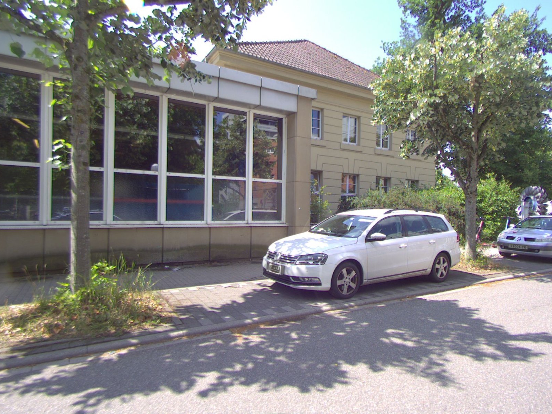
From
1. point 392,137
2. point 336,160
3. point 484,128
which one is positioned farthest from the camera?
point 392,137

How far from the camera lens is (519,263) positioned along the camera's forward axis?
952cm

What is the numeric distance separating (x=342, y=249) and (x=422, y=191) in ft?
42.1

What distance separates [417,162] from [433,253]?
1636 cm

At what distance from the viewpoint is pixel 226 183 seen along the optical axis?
10.2m

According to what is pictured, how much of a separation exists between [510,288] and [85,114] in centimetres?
797

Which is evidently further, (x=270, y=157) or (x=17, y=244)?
(x=270, y=157)

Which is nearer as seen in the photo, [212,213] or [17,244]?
[17,244]

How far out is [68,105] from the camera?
435cm

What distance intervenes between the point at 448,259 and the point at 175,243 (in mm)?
6318

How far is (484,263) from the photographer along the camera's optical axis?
351 inches

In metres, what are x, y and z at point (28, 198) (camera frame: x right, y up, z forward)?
(-5.27, 0.17, 7.31)

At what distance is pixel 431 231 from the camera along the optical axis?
708cm

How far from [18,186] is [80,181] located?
11.9ft

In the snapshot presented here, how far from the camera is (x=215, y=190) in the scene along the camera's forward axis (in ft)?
33.5

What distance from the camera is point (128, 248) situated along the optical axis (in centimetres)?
781

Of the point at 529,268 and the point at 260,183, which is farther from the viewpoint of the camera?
the point at 260,183

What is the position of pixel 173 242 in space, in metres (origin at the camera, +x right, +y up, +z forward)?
(-2.51, -0.83, 8.33)

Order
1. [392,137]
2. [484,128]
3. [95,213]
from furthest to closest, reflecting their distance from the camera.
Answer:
[392,137] → [484,128] → [95,213]

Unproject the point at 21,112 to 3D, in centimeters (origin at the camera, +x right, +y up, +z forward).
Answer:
(-777, 278, 1051)

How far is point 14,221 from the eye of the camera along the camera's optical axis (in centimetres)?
689

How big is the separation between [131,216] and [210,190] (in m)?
2.21

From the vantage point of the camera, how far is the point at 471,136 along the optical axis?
8.90 m
